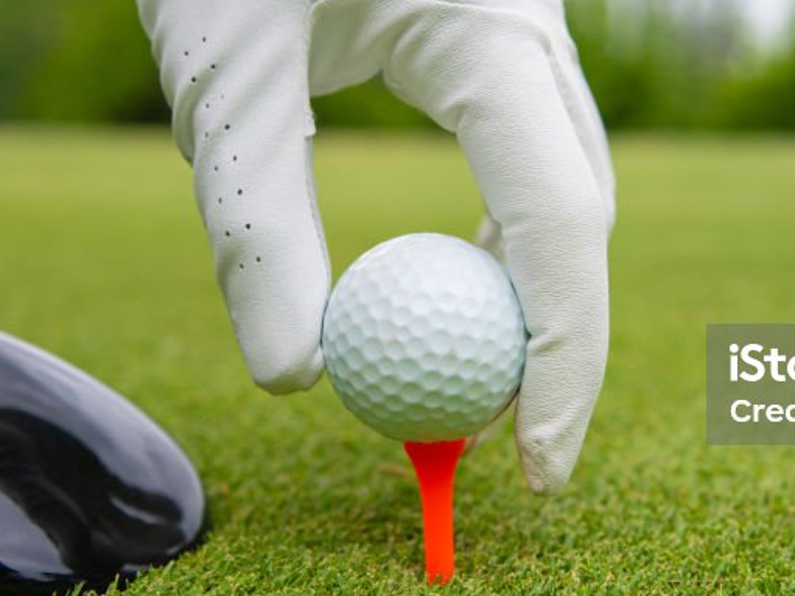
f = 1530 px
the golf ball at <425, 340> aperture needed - 42 millimeters
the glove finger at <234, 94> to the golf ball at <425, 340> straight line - 64 millimeters
